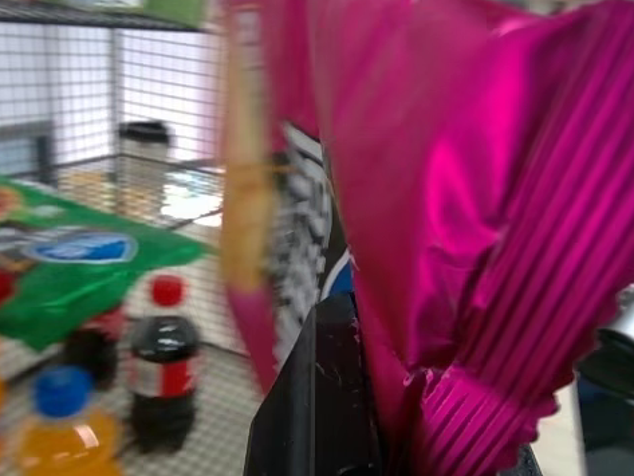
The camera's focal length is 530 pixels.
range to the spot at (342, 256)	11.4 centimeters
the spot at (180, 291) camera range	40.2 centimeters
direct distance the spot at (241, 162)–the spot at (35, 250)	15.1 centimeters
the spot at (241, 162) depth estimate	16.4 centimeters
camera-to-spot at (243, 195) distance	16.7 centimeters
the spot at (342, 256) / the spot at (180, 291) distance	31.1 centimeters
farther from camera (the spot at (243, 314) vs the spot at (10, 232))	The spot at (10, 232)
